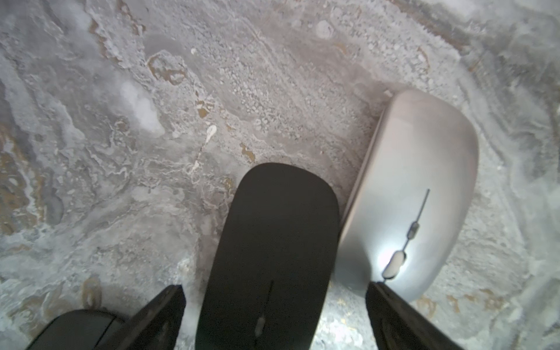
Question: If the silver mouse at 411,196 were in the middle of the frame, which direction, left or right, would the camera turn to put the black mouse at 269,278 there instead? Format: JSON
Answer: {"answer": "left"}

Question: Would a person facing the camera see the silver mouse at 411,196 to the right of the black mouse at 269,278? Format: JSON
Answer: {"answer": "no"}

